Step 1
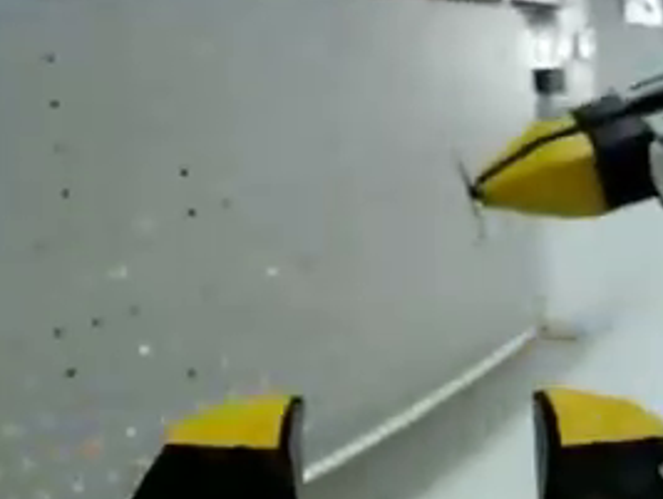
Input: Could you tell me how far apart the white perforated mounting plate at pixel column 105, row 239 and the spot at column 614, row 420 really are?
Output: 0.28m
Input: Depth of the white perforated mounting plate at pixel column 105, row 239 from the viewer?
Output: 0.30m
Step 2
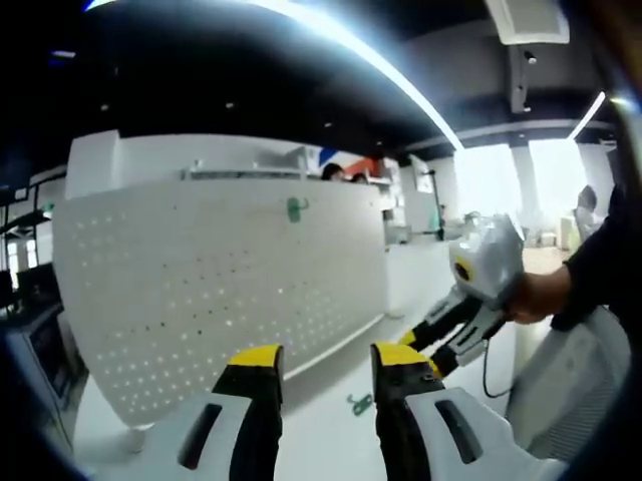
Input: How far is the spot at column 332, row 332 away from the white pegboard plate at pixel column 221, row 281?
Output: 0.27m
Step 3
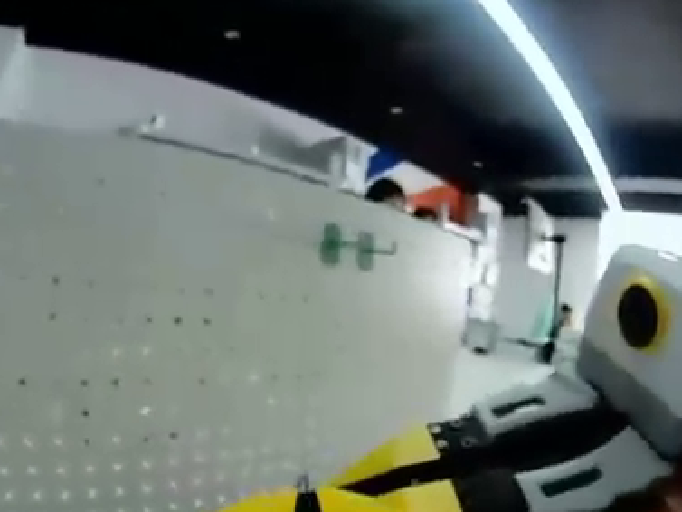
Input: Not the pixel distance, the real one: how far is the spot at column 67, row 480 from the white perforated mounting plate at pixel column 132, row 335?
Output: 0.14m
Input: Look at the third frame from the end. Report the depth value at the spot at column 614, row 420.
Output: 0.09m
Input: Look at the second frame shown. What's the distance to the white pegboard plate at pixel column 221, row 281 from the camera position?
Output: 0.28m
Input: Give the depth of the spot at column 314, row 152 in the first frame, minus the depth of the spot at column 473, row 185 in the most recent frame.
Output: -4.52m
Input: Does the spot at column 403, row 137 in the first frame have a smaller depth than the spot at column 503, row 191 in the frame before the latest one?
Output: yes
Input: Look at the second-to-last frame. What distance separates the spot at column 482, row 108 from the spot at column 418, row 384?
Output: 4.58m
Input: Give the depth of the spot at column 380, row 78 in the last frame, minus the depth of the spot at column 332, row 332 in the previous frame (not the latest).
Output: 2.50m
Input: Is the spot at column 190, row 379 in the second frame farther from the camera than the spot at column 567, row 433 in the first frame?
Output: yes
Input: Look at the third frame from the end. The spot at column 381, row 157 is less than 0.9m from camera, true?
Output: yes
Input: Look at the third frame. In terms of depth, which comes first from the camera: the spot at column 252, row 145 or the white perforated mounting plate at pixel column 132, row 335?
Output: the white perforated mounting plate at pixel column 132, row 335
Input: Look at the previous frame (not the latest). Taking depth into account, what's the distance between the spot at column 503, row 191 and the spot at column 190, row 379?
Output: 5.62m
